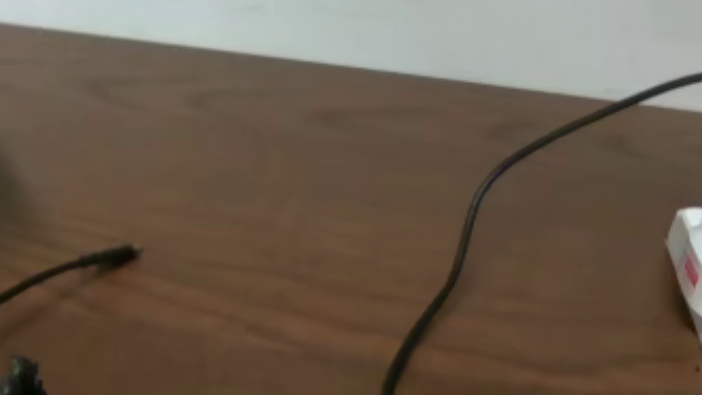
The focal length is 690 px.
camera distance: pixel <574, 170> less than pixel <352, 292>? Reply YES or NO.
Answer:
NO
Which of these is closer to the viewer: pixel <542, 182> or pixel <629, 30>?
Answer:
Pixel <542, 182>
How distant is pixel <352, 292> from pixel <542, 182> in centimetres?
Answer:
17.7 cm
